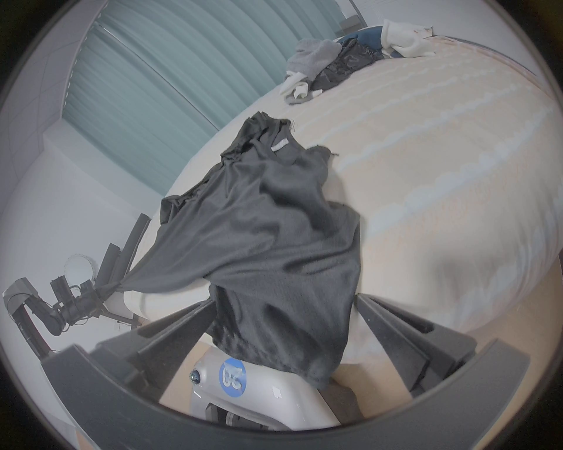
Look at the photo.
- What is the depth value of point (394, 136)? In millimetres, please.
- Point (394, 136) appears at a camera distance of 114 millimeters.
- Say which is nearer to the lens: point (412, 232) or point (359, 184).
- Point (412, 232) and point (359, 184) differ in depth, and the closer of them is point (412, 232).
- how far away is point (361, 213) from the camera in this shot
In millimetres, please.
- The estimated depth of point (361, 213) from the camera is 102 millimeters.
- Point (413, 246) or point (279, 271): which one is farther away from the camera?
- Comparing point (413, 246) with point (279, 271), the object at greater depth is point (279, 271).
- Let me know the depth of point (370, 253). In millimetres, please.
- In camera coordinates, point (370, 253) has a depth of 86 millimeters.
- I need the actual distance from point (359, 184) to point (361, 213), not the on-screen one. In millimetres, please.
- The direct distance between point (359, 184) and point (361, 213) works out to 28 millimeters.
